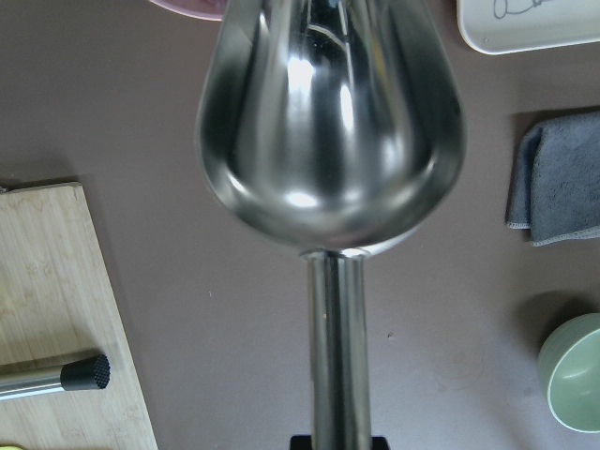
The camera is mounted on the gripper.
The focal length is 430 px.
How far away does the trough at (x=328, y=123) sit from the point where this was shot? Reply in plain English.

That's 10.5 cm.

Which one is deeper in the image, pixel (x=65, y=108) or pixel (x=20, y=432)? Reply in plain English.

I'd go with pixel (x=20, y=432).

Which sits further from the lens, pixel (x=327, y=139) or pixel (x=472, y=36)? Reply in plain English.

It would be pixel (x=472, y=36).

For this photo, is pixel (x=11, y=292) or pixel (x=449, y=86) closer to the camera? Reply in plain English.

The closer one is pixel (x=449, y=86).

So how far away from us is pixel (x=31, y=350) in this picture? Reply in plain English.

Around 41.7 cm.

